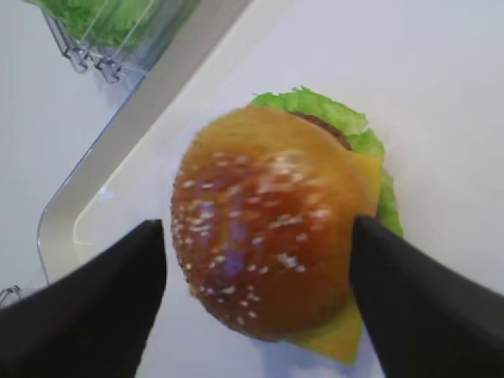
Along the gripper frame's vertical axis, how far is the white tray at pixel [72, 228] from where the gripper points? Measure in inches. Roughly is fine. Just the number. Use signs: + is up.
-4
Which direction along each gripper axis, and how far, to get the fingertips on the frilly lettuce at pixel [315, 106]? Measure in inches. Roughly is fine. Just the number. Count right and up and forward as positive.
(+1, +1, +3)
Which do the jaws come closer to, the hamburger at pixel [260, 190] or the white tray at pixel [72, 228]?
hamburger
